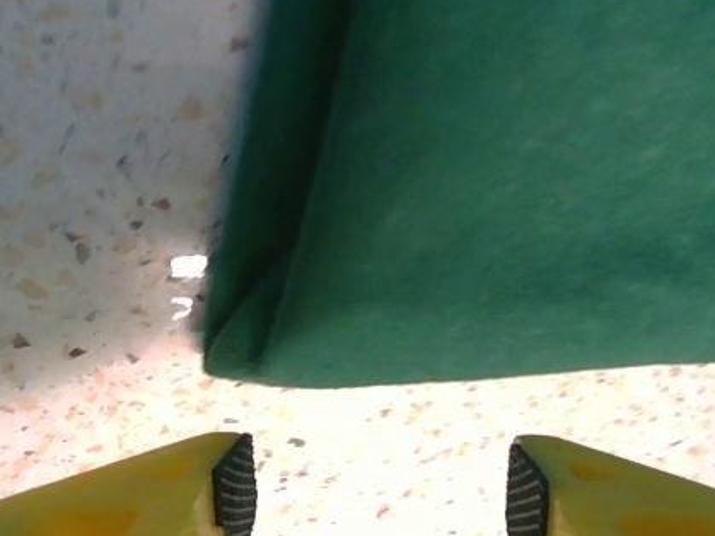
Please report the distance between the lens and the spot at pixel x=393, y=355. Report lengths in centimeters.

12.2 centimeters

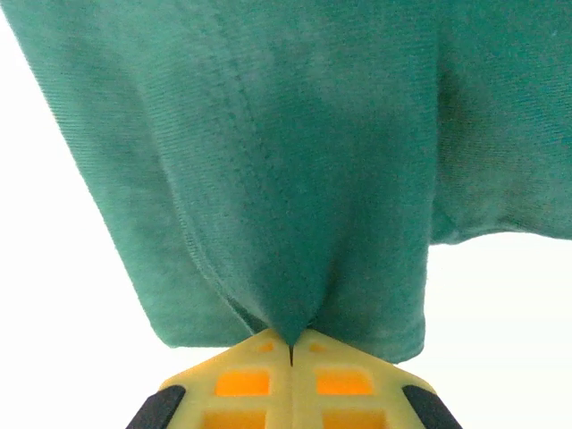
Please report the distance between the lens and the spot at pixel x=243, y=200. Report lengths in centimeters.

7.1 centimeters

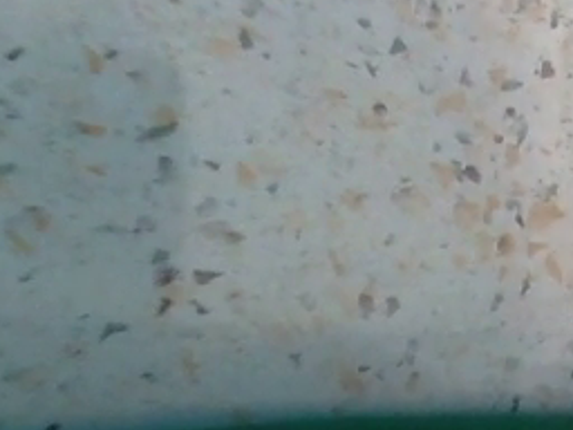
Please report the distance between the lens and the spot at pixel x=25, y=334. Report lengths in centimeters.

9.1 centimeters

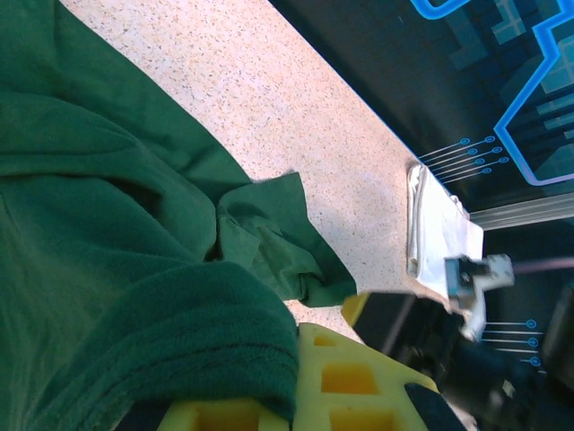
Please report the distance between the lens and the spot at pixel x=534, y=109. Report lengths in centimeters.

58.4 centimeters

